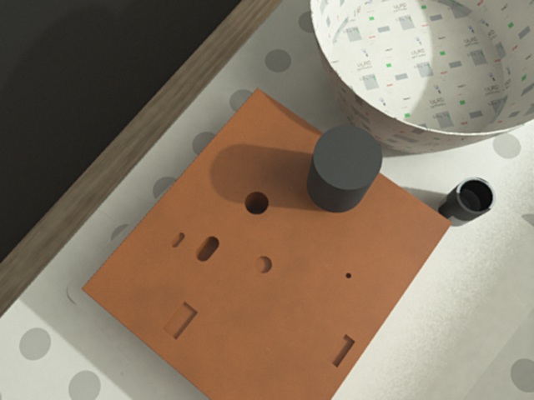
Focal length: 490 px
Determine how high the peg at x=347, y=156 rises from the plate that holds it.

about 6 centimeters

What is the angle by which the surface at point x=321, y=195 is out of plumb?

about 0 degrees

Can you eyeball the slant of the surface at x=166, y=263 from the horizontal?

about 0 degrees

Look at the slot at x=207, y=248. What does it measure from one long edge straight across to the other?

about 1 centimeter

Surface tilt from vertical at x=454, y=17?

about 90 degrees

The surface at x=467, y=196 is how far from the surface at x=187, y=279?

about 25 centimeters

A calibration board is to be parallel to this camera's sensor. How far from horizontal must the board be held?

about 17 degrees

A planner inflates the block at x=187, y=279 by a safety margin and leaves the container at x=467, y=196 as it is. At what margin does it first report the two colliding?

about 2 centimeters

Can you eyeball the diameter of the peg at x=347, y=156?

about 5 centimeters

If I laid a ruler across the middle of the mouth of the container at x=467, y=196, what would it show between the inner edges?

about 3 centimeters

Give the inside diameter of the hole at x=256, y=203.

about 2 centimeters

